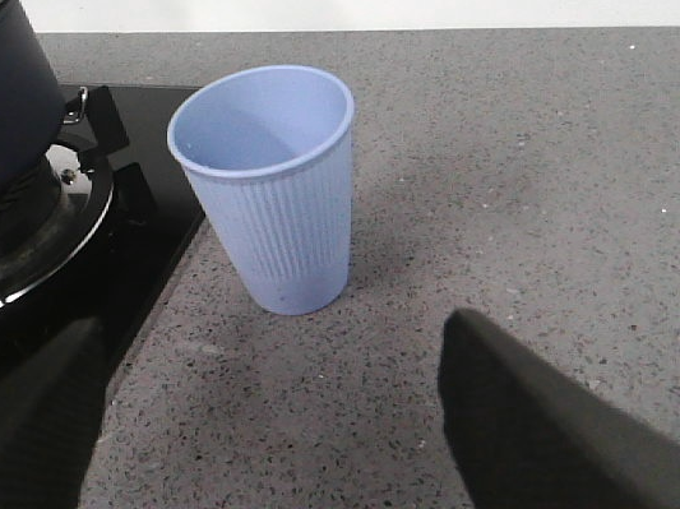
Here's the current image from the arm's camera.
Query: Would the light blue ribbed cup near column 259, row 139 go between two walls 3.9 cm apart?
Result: No.
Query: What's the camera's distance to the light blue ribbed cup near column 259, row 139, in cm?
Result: Roughly 31.5 cm.
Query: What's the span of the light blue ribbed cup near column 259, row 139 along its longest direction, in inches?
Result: Roughly 4.6 in.
